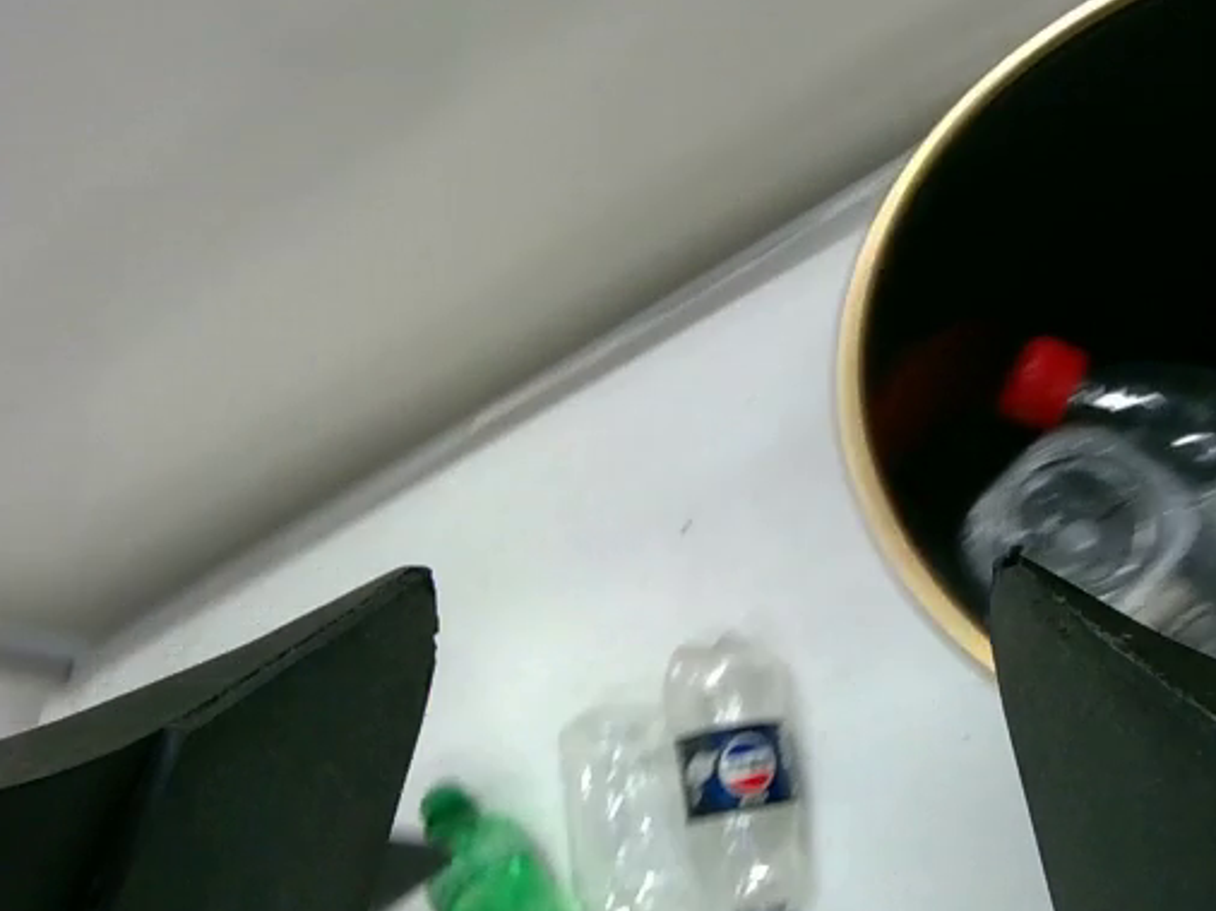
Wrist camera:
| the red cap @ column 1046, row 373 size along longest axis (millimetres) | 31 |
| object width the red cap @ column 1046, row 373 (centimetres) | 2.2 |
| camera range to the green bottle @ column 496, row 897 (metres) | 0.495 |
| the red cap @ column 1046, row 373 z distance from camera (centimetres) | 32.6 |
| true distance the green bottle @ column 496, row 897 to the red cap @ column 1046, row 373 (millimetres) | 388 |
